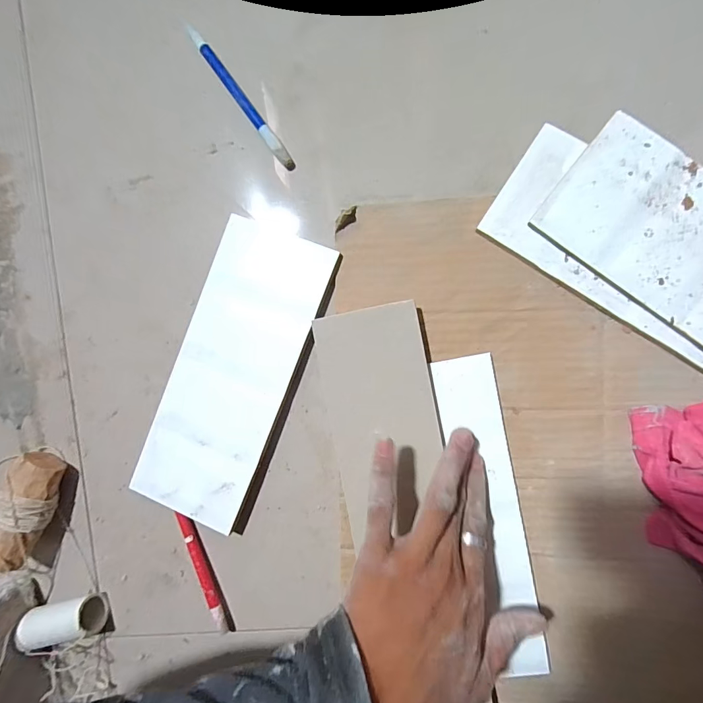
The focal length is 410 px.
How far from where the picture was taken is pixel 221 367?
34.0cm

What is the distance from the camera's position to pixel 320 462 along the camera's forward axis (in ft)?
1.13

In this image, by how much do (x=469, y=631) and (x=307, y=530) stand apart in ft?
0.50

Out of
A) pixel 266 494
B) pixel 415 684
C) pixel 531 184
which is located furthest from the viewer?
pixel 266 494

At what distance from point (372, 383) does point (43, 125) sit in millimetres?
362

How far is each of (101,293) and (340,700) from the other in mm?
357

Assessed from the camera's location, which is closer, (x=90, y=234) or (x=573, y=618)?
(x=573, y=618)

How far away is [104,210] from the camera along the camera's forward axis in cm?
35.5

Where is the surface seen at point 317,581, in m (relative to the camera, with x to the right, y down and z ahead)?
(-0.029, 0.196, 0.346)

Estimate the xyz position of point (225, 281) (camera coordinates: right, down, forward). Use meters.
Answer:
(-0.105, -0.058, 0.339)

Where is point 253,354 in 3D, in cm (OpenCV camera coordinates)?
(-8.1, 0.2, 33.6)

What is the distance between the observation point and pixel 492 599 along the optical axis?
0.32 m

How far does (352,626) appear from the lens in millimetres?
233

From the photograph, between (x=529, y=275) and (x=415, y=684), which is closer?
(x=415, y=684)

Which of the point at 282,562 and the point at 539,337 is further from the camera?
the point at 282,562

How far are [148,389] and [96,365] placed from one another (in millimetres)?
54

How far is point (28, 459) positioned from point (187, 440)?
0.460 ft

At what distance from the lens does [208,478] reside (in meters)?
0.34

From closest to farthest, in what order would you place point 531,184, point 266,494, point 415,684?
point 415,684, point 531,184, point 266,494

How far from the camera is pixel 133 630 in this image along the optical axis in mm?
369

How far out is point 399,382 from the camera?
31.5cm

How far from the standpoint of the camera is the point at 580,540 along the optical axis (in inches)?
12.62

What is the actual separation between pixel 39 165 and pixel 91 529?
334 millimetres
